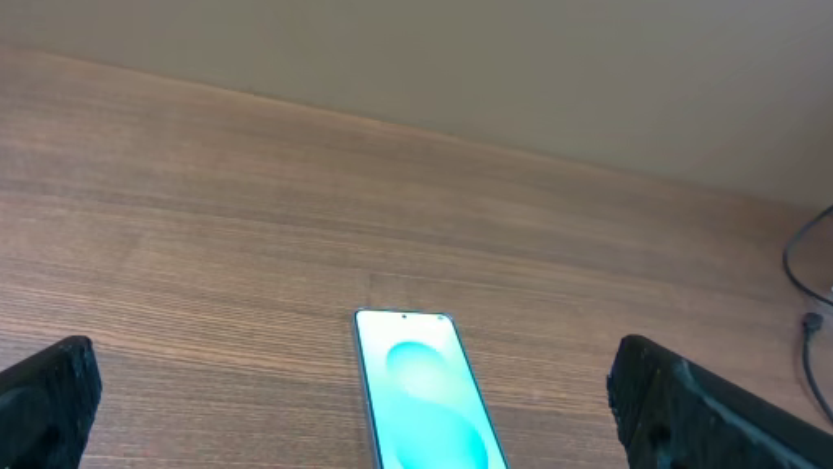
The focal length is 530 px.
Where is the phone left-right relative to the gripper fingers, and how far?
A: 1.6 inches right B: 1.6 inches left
A
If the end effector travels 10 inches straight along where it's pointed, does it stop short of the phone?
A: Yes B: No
B
